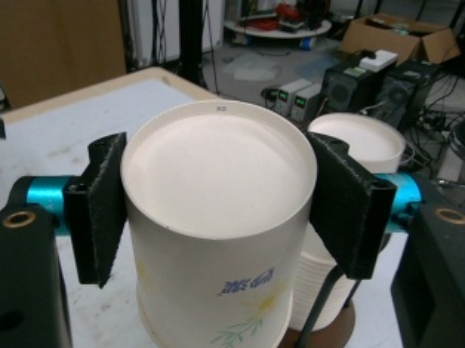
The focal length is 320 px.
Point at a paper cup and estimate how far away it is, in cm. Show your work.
Location: (218, 160)
Edges: (131, 226), (305, 226)
Size in the image = 305 - 131 = 174 px
Actual size ≈ 5.0 cm
Depth = focal length * actual size / size in the image = 320 * 5.0 / 174 = 9.2 cm
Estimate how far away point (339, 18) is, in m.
3.125
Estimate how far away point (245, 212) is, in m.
0.084
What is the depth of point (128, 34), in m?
2.058
